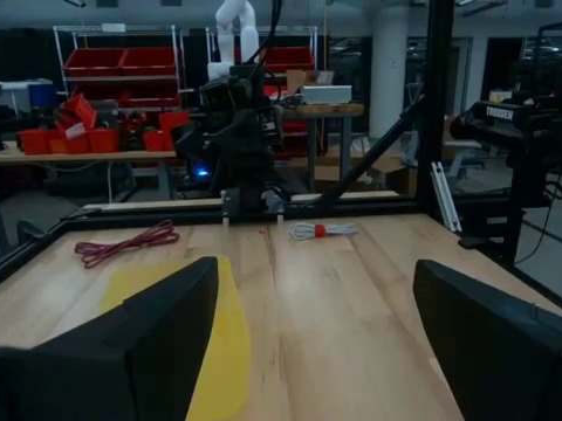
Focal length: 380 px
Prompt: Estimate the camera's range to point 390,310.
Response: 0.45 m

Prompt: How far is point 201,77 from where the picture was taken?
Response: 3.97 m

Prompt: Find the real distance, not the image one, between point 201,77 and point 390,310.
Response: 3.95 m

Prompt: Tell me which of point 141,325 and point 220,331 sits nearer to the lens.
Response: Point 141,325

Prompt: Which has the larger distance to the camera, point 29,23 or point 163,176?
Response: Point 29,23

